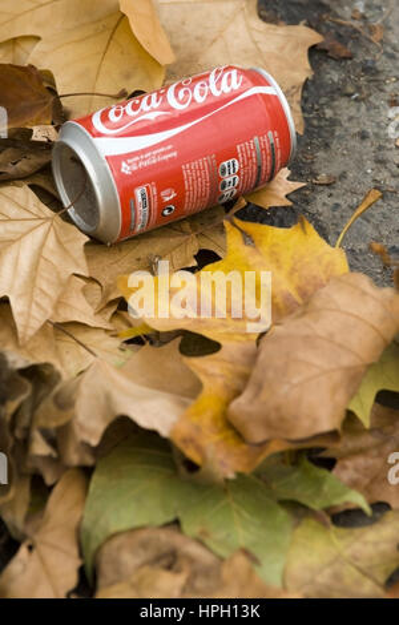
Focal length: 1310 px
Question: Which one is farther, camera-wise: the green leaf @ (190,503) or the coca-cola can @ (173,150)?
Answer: coca-cola can

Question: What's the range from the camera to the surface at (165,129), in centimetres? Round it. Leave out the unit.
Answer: 61

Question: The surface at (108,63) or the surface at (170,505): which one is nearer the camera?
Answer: surface at (170,505)

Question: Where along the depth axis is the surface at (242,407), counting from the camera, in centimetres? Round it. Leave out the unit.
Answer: 51

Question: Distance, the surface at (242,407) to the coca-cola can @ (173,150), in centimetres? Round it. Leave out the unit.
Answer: 15

